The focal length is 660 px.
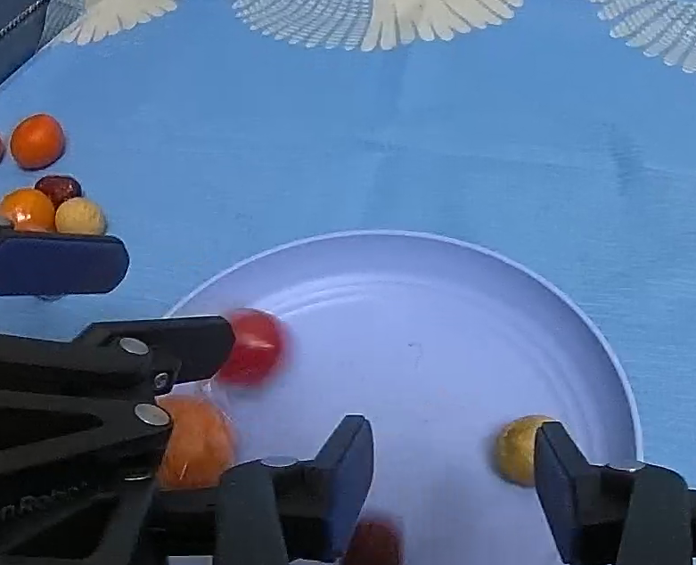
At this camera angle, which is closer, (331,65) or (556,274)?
(556,274)

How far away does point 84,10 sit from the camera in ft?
1.912

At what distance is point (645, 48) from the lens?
43.0cm

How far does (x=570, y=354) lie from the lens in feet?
0.839

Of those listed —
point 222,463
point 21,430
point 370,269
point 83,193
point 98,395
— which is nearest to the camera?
point 21,430

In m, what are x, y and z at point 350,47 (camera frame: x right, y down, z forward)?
(-0.001, -0.169, 0.463)

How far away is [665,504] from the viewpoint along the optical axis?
7.9 centimetres

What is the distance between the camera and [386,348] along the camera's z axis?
0.285m

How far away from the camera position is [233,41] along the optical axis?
494 mm

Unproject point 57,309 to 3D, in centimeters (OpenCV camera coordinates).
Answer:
(-15.3, 1.4, 32.5)

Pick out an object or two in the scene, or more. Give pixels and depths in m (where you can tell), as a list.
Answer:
- blurred date [373, 560]: 0.212 m
- plate [461, 252]: 0.289 m
- yellow fruit [520, 446]

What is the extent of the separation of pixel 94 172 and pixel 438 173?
216mm

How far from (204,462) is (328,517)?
0.146 meters

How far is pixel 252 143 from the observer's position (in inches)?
15.76

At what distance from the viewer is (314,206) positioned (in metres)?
0.357

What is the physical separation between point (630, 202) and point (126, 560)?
323 mm

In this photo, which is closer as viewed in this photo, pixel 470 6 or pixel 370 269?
pixel 370 269

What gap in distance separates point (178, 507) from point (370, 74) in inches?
15.31
